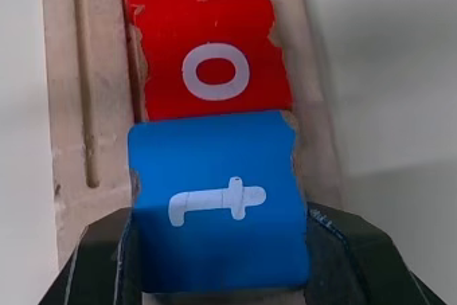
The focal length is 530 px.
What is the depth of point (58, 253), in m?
0.118
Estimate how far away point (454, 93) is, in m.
0.124
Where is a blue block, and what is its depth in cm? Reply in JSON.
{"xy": [221, 207], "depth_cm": 9.2}
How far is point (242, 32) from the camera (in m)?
0.114
